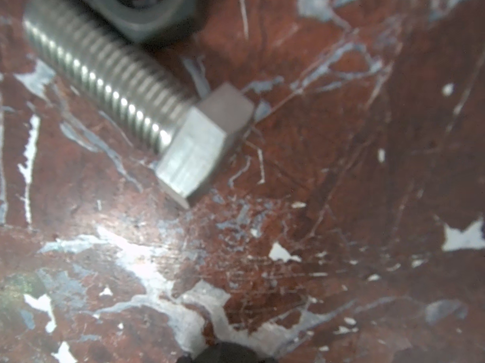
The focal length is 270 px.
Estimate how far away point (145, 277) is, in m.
0.090
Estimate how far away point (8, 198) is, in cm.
8.5
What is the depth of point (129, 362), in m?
0.104
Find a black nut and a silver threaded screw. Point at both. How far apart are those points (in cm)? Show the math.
Black nut: pixel (156, 25), depth ~ 5.3 cm
Silver threaded screw: pixel (132, 88), depth ~ 5.7 cm
Difference in the image plane ~ 1.2 cm
Depth difference = 5.7 - 5.3 = 0.4 cm
Total distance = sqrt(difference in the image plane**2 + depth difference**2) = sqrt(1.2**2 + 0.4**2) = 1.3 cm
